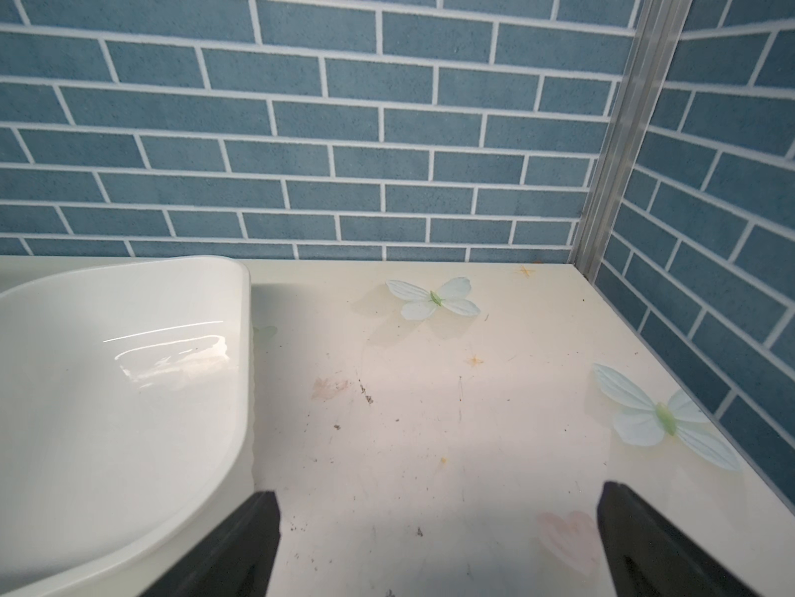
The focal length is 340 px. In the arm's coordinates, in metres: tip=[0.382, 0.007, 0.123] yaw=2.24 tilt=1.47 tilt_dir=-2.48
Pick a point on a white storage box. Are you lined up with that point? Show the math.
White storage box: pixel (78, 387)
Spot straight below the gripper: below the image
Offset right in the image: about -0.274 m
Offset up in the image: about 0.137 m
Image right, in the arm's axes = (cos(yaw), sin(yaw)) = (cos(2.24), sin(2.24)) = (-0.620, 0.784)
Image up, in the arm's axes = (-sin(yaw), cos(yaw)) = (-0.784, -0.620)
Move = offset right * image right + offset up * image up = -0.274 * (-0.620, 0.784) + 0.137 * (-0.784, -0.620) = (0.062, -0.300) m
Target = tip + move = (0.382, 0.007) + (0.062, -0.300) = (0.444, -0.293) m
Distance to move = sqrt(0.062^2 + (-0.300)^2) = 0.306 m
Lined up (within 0.02 m)? 0.306 >= 0.02, so no
